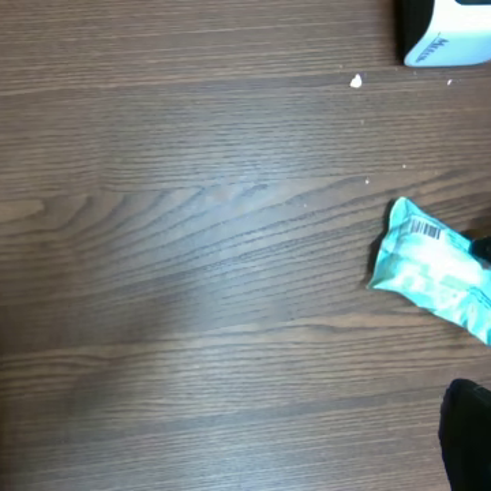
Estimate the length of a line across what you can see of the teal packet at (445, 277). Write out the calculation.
Physical size ≈ 6.9 cm
Edges: (430, 310), (465, 238)
Size in pixels = sqrt((465 - 430)^2 + (310 - 238)^2) = 80 px
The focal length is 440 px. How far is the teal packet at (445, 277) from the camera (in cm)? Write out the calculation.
Distance from the camera = focal length * physical size / size in pixels = 440 * 6.9 / 80 = 38.0 cm
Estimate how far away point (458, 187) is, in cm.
40.0
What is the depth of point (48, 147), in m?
0.365
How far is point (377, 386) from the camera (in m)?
0.390
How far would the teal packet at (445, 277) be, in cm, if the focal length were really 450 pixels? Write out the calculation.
Distance from the camera = focal length * physical size / size in pixels = 450 * 6.9 / 80 = 38.8 cm
